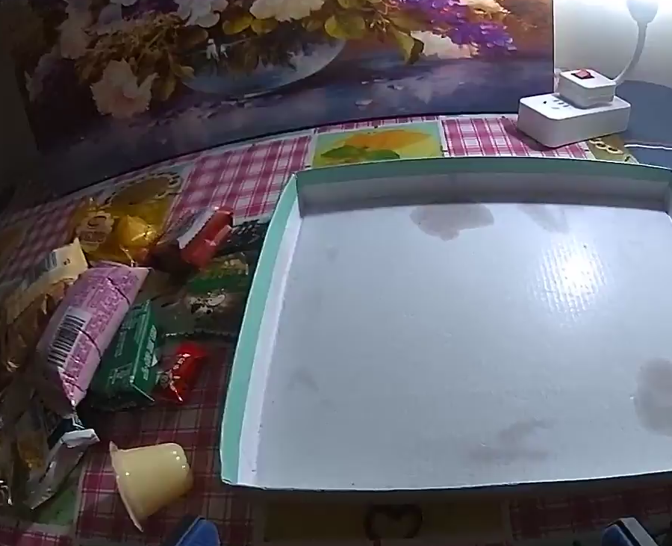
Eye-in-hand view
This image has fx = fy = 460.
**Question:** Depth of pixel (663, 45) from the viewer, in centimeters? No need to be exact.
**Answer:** approximately 43 centimeters

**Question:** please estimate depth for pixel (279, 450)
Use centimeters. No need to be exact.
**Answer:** approximately 22 centimeters

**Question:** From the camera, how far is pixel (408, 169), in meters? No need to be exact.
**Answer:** approximately 0.32 meters

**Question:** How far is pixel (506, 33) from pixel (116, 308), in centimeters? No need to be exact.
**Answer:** approximately 39 centimeters

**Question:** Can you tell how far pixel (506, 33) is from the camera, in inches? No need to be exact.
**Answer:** approximately 15 inches

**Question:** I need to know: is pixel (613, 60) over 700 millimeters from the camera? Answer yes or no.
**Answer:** no

